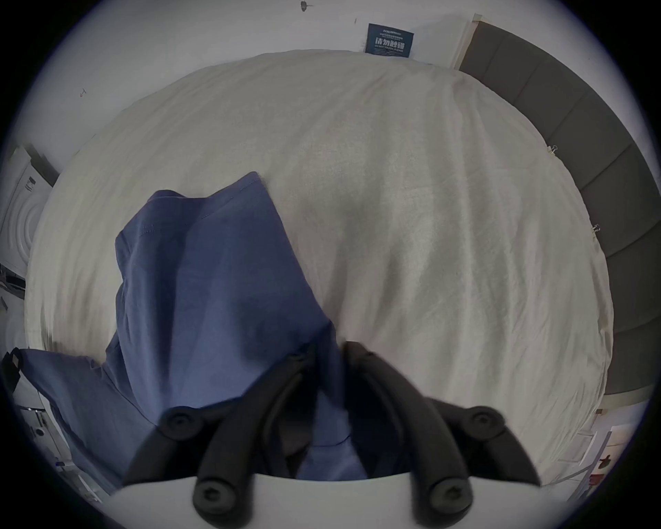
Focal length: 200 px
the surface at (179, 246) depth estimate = 12.6 cm
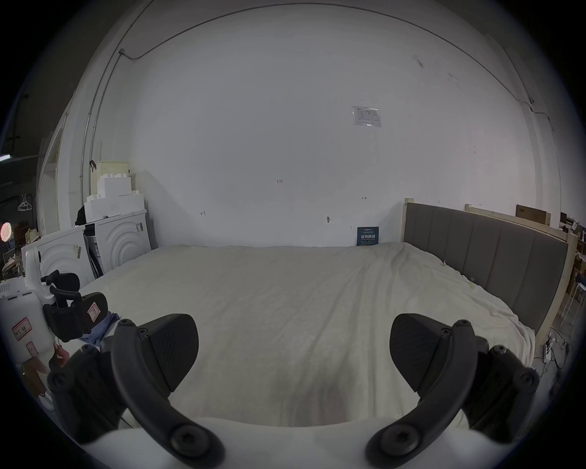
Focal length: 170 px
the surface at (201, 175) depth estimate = 121.9 cm
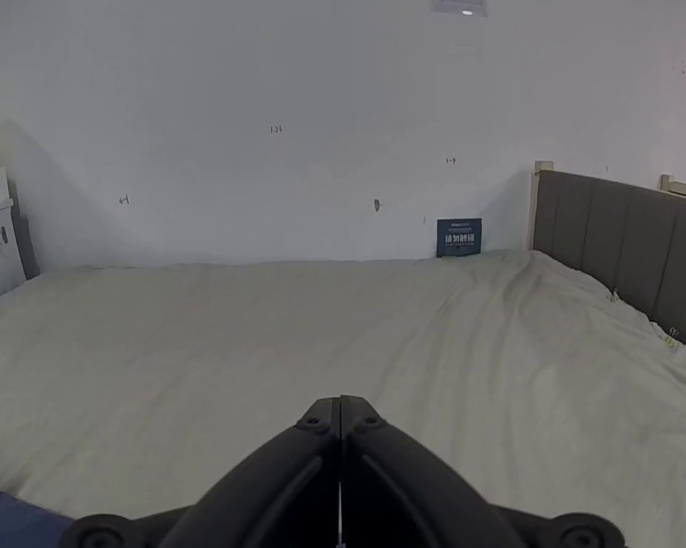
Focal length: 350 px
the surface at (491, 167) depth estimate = 116.5 cm
